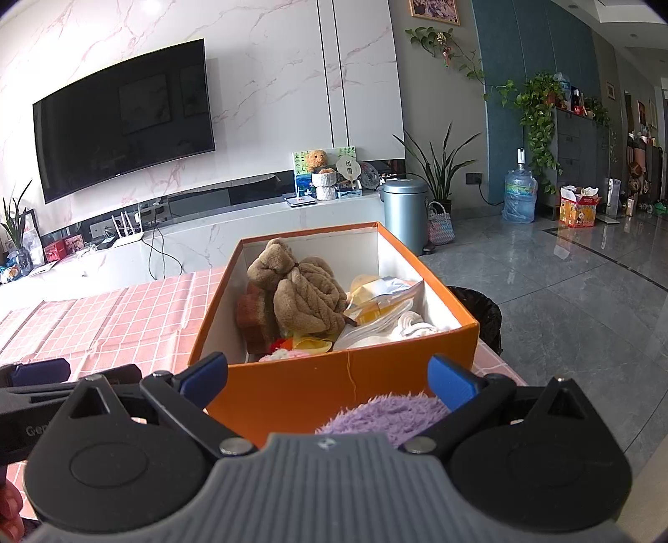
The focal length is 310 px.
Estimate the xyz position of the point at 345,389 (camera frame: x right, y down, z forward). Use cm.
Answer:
(1.0, 7.5, 20.9)

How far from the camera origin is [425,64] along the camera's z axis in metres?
1.64

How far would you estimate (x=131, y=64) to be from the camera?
3.784 feet

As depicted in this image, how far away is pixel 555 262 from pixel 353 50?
169.5 cm

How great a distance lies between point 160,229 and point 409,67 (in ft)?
6.01

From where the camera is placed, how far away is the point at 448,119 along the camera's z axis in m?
1.83

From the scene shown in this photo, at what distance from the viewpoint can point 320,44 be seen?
1.46m

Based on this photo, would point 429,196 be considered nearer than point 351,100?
No

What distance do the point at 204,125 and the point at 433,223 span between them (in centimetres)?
139.1

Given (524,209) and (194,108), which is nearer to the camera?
(194,108)

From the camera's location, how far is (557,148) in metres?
1.76

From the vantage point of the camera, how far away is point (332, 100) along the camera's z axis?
5.362ft

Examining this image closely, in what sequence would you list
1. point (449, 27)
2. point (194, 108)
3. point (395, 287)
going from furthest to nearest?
point (449, 27)
point (194, 108)
point (395, 287)

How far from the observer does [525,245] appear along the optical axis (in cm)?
161.5

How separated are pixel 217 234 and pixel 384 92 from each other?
1.31 meters

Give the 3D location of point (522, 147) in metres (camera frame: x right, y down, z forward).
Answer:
(1.566, -1.095, 2.024)

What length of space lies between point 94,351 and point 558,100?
304.1 cm

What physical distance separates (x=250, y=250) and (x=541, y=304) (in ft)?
3.84

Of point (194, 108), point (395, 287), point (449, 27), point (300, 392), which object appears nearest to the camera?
point (300, 392)

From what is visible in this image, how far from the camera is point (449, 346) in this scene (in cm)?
20.4

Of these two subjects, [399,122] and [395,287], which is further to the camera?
[399,122]

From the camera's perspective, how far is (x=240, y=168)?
1684 millimetres

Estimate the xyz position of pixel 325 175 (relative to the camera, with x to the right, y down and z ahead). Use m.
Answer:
(-0.027, -0.588, 1.663)
